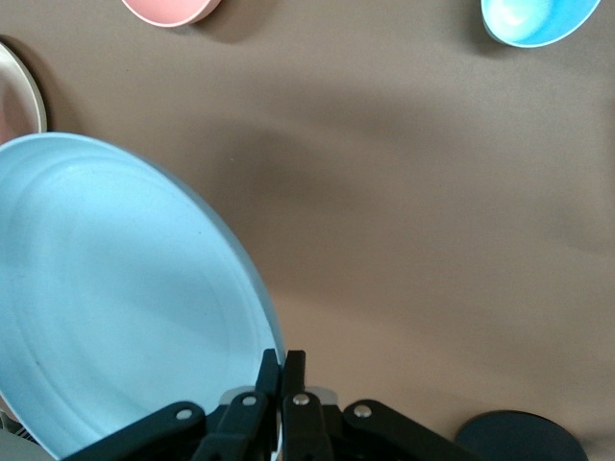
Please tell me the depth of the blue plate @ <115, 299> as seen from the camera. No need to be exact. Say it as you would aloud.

one hundred ninety-seven millimetres

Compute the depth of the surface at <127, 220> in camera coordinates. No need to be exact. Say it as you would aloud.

one hundred seventy-six millimetres

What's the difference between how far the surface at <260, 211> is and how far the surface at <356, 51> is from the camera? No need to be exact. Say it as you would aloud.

ninety-five millimetres

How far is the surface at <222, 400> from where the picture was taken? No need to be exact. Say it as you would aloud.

one hundred thirty-one millimetres

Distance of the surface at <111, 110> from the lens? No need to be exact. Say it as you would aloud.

four hundred eighty-nine millimetres

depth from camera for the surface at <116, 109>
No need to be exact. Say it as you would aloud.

four hundred eighty-seven millimetres

